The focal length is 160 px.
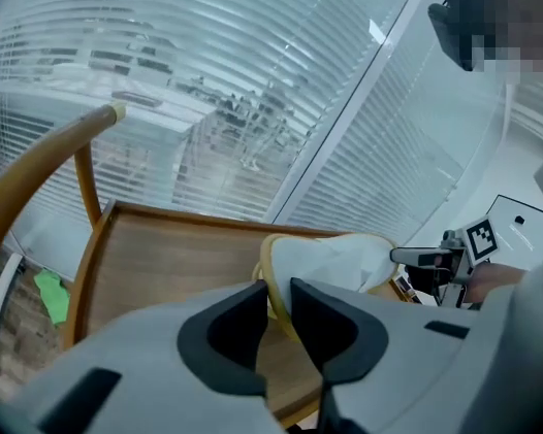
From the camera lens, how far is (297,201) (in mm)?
416

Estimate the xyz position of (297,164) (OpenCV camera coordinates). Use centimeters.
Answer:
(6.2, -12.4, 35.1)

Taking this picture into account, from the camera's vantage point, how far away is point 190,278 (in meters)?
0.176

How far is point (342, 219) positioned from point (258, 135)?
41.7 cm

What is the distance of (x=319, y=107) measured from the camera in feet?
0.894

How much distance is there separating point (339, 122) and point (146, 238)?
41.7 cm

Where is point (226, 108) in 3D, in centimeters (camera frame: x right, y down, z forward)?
(-8.3, -19.6, 23.9)

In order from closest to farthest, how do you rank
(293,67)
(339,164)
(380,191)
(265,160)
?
(293,67) < (265,160) < (339,164) < (380,191)

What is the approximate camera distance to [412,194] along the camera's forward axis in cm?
57.7

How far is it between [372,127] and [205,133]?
0.399 metres

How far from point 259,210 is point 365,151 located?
0.339 meters

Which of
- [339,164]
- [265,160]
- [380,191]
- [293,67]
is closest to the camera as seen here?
[293,67]

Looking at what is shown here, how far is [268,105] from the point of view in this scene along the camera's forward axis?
0.252 meters

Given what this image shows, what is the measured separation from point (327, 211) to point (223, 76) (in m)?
0.451

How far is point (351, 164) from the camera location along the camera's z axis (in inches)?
15.22

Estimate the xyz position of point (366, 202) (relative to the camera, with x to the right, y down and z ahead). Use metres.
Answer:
(0.350, -0.049, 0.518)

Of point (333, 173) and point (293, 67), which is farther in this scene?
point (333, 173)

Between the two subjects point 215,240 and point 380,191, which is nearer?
point 215,240

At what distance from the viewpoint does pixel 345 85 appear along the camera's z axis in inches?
9.62

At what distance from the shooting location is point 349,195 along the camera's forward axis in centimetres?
46.6

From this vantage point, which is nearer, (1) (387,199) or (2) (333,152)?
(2) (333,152)

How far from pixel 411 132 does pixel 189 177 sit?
66.3 cm

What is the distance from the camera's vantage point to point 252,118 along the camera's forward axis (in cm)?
26.2
